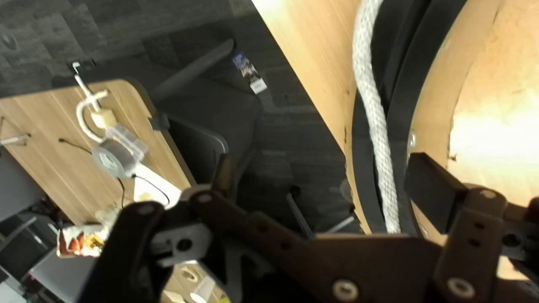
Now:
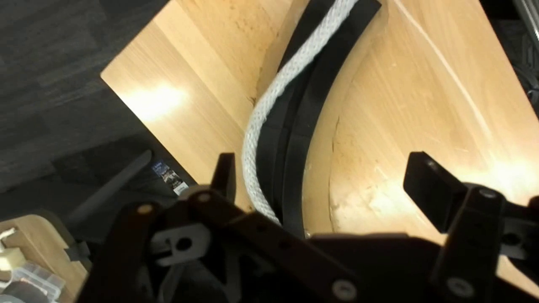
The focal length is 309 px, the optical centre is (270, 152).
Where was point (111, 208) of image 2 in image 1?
[191, 93]
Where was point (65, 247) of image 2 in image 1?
[149, 116]
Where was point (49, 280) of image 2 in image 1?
[135, 143]
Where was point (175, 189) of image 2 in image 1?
[252, 85]
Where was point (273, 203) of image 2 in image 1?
[382, 87]
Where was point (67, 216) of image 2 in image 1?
[151, 90]
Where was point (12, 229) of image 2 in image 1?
[105, 91]
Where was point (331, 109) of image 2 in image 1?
out of view
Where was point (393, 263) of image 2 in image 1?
on the gripper
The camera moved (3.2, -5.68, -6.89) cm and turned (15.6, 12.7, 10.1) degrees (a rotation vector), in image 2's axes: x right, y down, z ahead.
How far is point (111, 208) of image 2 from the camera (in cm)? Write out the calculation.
In image 1: (191, 93)
Lens distortion: small
Without the rotation = (191, 93) rotated by (-15.6, -12.7, -10.1) degrees = (111, 199)
Shift in y = 199 - 208 = -9 px, too small to triangulate
Estimated depth ≈ 157.8 cm
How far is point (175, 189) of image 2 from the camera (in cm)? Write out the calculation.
In image 1: (252, 85)
Lens distortion: small
Without the rotation = (252, 85) rotated by (-15.6, -12.7, -10.1) degrees = (178, 180)
Shift in y = 180 - 189 = -9 px, too small to triangulate
Estimated depth ≈ 170.5 cm
